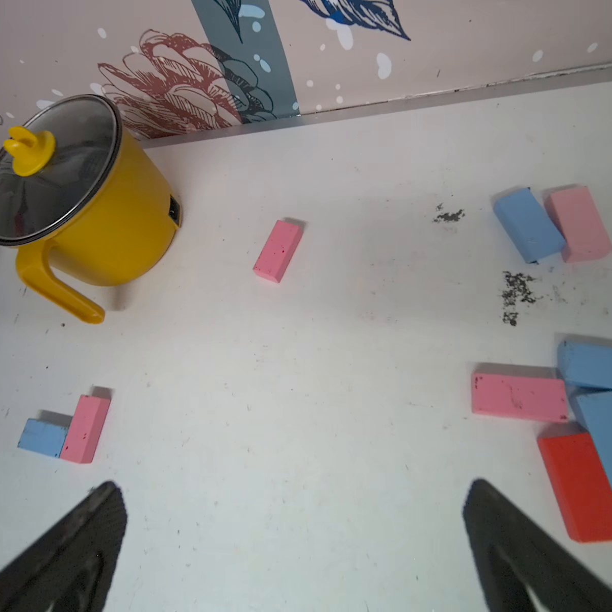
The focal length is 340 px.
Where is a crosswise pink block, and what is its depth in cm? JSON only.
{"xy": [526, 398], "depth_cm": 25.6}
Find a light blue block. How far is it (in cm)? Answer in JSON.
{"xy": [601, 411], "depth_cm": 24.1}
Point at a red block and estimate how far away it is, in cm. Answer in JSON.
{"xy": [580, 483], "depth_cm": 23.1}
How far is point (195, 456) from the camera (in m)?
0.323
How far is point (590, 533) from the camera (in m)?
0.223
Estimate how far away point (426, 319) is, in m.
0.311
